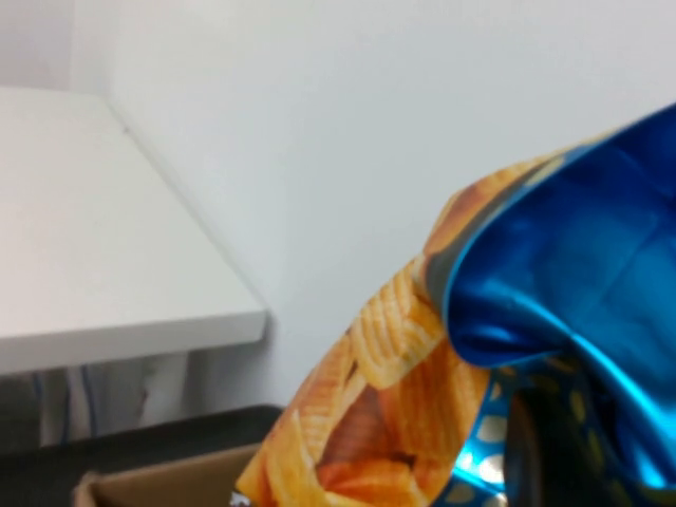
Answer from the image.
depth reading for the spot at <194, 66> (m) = 0.665
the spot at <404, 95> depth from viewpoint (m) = 0.412
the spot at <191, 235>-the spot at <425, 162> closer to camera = spot at <425, 162>
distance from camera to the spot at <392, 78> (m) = 0.420
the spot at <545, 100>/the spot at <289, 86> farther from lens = spot at <289, 86>
